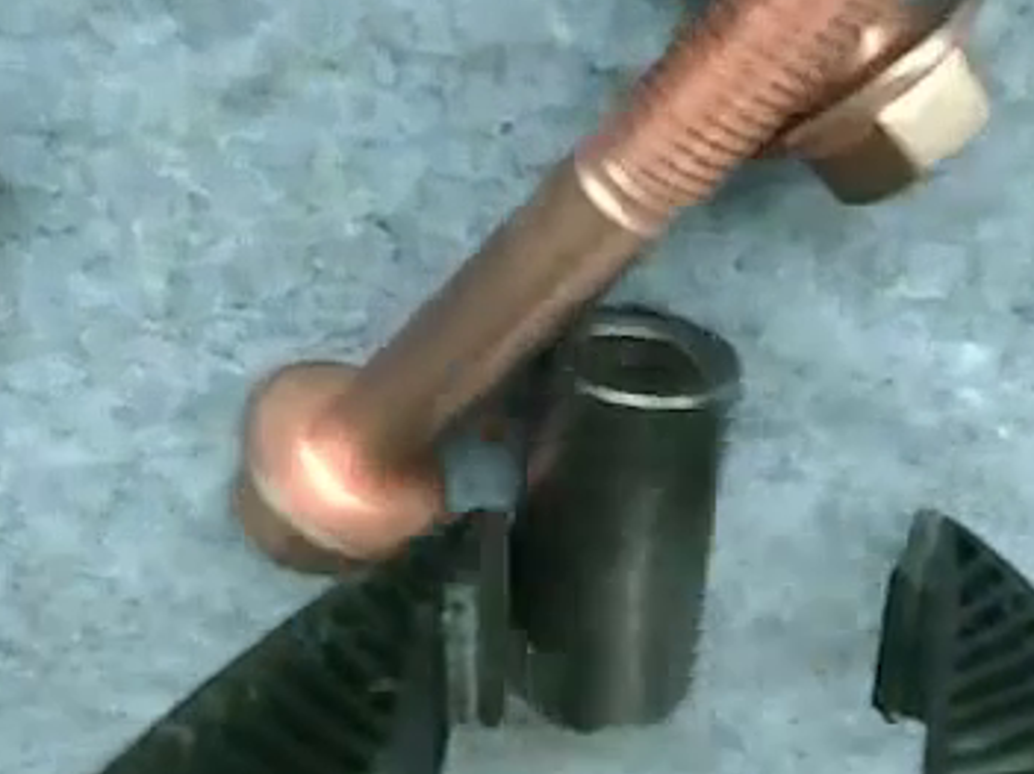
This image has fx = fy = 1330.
How much length does the short dark cylindrical sleeve near x=617, y=525 have?
(A) 0.02 meters
(B) 0.04 meters
(C) 0.09 meters
(D) 0.06 meters
(B) 0.04 meters
What distance is the loose copper flanged bolt near x=605, y=225 from the camera at?
(A) 0.35 meters
(B) 0.10 meters
(C) 0.67 meters
(D) 0.19 meters
(B) 0.10 meters
How far from the camera would you say the short dark cylindrical sleeve near x=617, y=525 is?
(A) 0.08 meters
(B) 0.11 meters
(C) 0.05 meters
(D) 0.04 meters
(B) 0.11 meters
